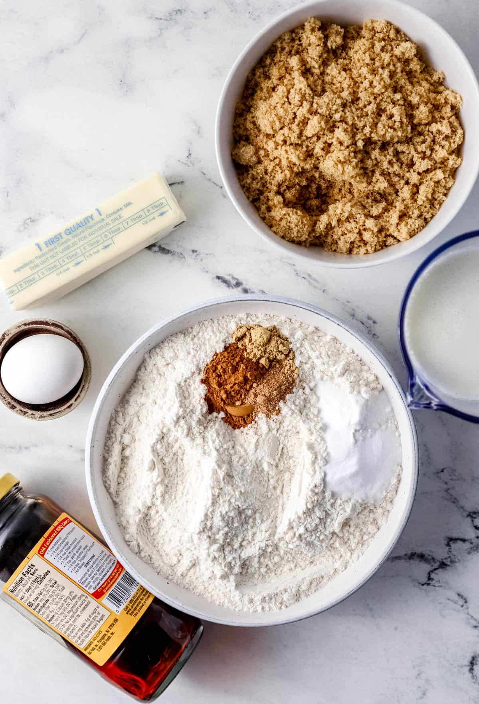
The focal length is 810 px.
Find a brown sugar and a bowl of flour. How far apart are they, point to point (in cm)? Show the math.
Brown sugar: pixel (346, 136), depth ~ 50.9 cm
Bowl of flour: pixel (255, 467), depth ~ 52.9 cm
Offset across the image ~ 21.8 cm
Depth offset = 52.9 - 50.9 = 2.0 cm
Total distance = sqrt(offset across the image**2 + depth offset**2) = sqrt(21.8**2 + 2.0**2) = 21.9 cm
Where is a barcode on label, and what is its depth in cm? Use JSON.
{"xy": [120, 593], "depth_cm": 54.5}
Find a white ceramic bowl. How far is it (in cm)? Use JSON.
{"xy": [181, 594], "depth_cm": 54.5}
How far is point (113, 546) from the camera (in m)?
0.532
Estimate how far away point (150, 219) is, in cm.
56.3
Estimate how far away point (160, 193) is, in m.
0.563
